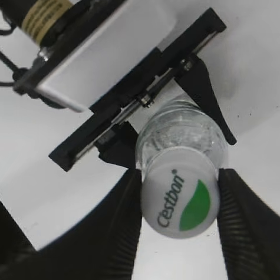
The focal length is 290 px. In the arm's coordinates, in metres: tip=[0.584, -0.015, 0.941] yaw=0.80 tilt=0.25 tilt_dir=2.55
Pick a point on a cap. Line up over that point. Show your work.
Cap: at (179, 199)
Spot straight below the gripper: (181, 191)
Gap right in the picture ≈ 0.000 m
Gap up in the picture ≈ 0.004 m
Picture right, in the arm's axes = (cos(yaw), sin(yaw)) = (cos(0.80), sin(0.80)) = (0.697, 0.717)
Picture up, in the arm's axes = (-sin(yaw), cos(yaw)) = (-0.717, 0.697)
Move = gap right × picture right + gap up × picture up = 0.000 × (0.697, 0.717) + 0.004 × (-0.717, 0.697) = (-0.003, 0.003) m
New position = tip + move = (0.584, -0.015) + (-0.003, 0.003) = (0.581, -0.012) m
Distance to move = √((-0.003)² + 0.003²) = 0.004 m
Lined up already (within 0.02 m)? 0.004 < 0.02, so yes
